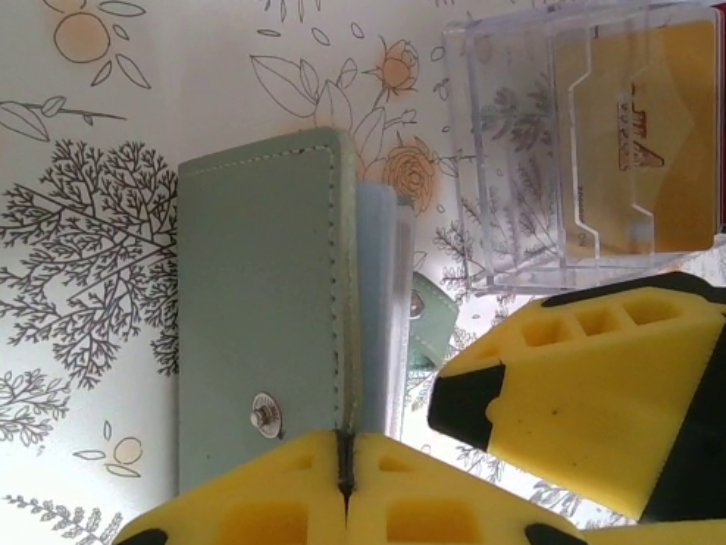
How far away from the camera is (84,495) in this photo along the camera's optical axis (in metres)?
0.14

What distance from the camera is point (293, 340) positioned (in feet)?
0.33

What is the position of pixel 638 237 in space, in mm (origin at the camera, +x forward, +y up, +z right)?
(232, 14, 109)

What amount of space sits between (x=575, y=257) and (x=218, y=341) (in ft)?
0.56

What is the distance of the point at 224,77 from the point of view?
15.2cm

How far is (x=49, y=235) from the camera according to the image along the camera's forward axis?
127 mm

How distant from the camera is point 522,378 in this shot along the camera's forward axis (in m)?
0.13

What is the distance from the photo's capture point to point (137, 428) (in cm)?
14.7

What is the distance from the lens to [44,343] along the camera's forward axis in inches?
5.09

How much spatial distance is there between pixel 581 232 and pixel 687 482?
0.394ft

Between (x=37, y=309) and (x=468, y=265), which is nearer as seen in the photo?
(x=37, y=309)

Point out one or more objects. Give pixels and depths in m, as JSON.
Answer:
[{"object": "tray", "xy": [512, 119], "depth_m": 0.242}, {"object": "small shiny metal snap", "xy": [265, 414], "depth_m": 0.110}, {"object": "table", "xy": [6, 268], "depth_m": 0.122}, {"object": "card holder", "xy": [256, 312], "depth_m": 0.111}, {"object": "credit cards", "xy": [638, 152], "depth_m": 0.224}]

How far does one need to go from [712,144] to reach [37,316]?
231mm

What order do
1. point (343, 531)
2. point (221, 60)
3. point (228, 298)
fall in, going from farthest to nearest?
1. point (221, 60)
2. point (228, 298)
3. point (343, 531)

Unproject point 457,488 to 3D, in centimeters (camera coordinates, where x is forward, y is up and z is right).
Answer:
(7.2, -2.7, 1.2)

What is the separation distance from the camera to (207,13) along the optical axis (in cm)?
14.7

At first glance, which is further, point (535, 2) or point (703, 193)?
point (535, 2)

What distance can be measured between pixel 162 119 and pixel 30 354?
0.213ft
